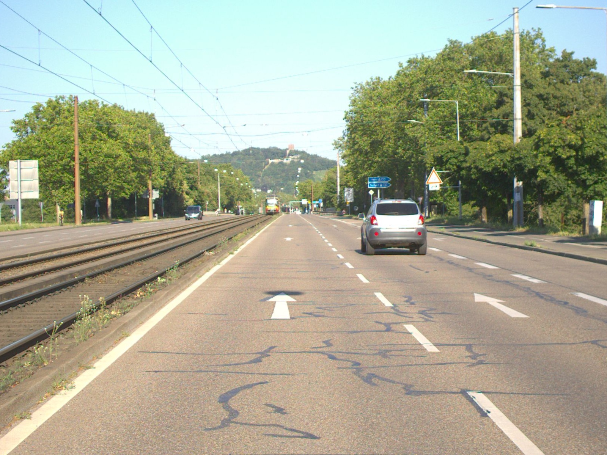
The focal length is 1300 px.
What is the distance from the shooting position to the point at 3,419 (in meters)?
8.51

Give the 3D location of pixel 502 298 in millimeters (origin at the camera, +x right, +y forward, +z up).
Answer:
(3099, 20219, -1102)

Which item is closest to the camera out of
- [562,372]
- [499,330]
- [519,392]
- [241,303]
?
[519,392]

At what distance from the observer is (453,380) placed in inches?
438

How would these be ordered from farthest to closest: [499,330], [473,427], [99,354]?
[499,330], [99,354], [473,427]

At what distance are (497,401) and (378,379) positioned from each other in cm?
137

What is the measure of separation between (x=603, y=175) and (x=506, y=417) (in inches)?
1720

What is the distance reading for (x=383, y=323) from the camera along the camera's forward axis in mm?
16248

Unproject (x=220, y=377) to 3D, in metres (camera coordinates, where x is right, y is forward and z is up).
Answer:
(-0.72, 11.29, -1.29)

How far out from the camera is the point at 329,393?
10.4m

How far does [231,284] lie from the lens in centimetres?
2363

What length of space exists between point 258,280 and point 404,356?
12277 mm

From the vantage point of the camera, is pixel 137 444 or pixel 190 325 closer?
pixel 137 444

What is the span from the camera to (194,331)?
1521 centimetres

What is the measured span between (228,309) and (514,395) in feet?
27.9

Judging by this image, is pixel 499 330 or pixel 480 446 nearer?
pixel 480 446

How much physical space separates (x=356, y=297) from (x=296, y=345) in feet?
22.6

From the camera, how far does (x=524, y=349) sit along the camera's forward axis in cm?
1360

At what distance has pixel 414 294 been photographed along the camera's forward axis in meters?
21.1

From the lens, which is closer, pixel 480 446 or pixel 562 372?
pixel 480 446

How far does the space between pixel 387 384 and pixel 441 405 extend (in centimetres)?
130

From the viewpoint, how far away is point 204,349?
44.0ft

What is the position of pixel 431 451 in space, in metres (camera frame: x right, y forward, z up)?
(0.79, 8.00, -1.37)
